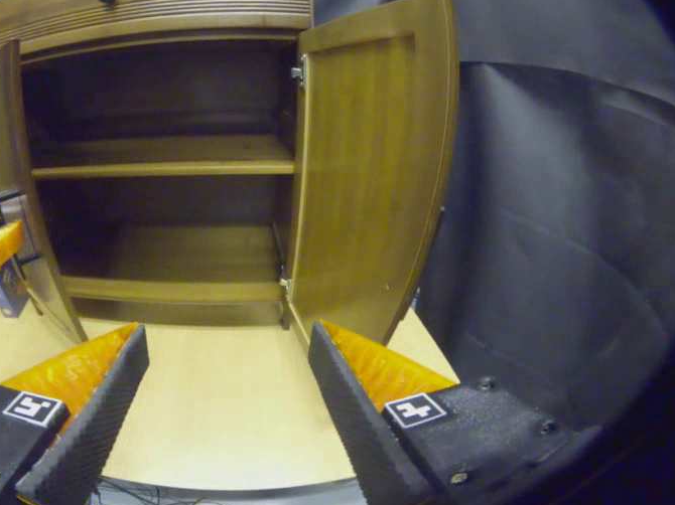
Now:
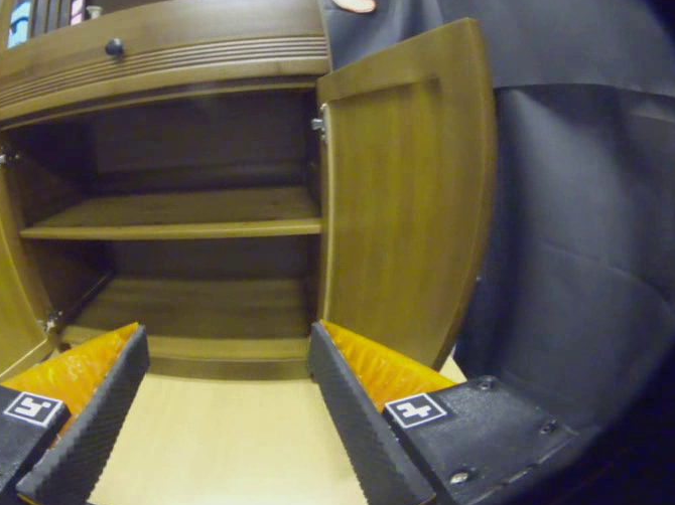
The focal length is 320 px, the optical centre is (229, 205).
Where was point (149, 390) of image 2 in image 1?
hidden
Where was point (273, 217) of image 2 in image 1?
[249, 159]
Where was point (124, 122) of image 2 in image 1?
[102, 71]
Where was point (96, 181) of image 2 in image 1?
[71, 129]
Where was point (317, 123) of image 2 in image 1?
[296, 71]
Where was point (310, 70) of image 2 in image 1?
[293, 25]
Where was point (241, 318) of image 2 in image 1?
[212, 262]
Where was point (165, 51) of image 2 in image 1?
[156, 1]
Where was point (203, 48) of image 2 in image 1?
out of view
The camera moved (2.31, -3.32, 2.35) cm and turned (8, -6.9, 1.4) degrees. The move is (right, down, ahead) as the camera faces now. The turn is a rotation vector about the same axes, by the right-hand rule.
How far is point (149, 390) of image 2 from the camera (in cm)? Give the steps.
In image 1: hidden, so can't triangulate
Depth ≈ 52.2 cm
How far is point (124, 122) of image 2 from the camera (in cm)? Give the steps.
In image 1: (102, 71)
Lens distortion: too large to triangulate
Depth ≈ 68.1 cm
